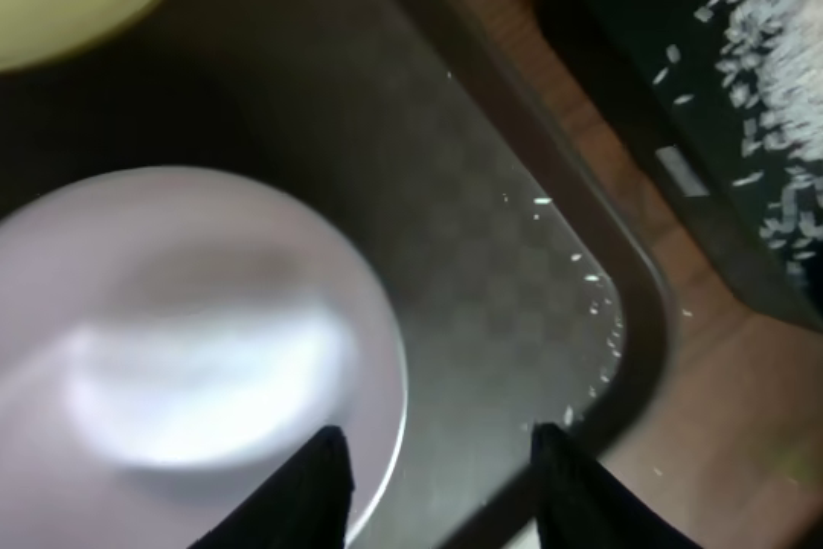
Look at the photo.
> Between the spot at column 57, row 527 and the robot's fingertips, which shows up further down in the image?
the spot at column 57, row 527
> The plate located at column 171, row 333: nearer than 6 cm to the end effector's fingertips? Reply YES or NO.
NO
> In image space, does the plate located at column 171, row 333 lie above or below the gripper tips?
above
